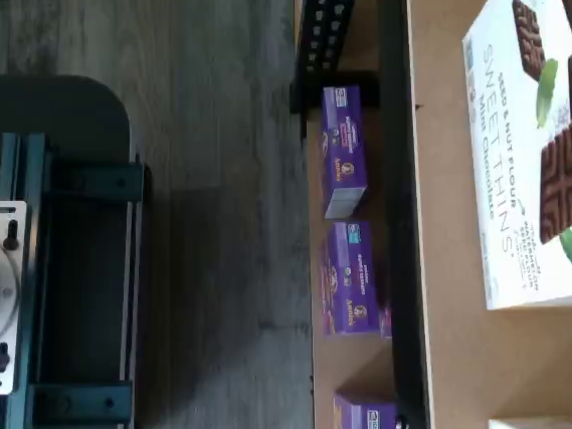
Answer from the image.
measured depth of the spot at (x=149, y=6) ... 0.689 m
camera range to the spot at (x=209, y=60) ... 0.677 m
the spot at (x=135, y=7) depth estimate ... 0.688 m
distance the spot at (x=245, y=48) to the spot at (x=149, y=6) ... 0.118 m
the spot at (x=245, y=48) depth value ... 0.680 m
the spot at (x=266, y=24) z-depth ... 0.686 m
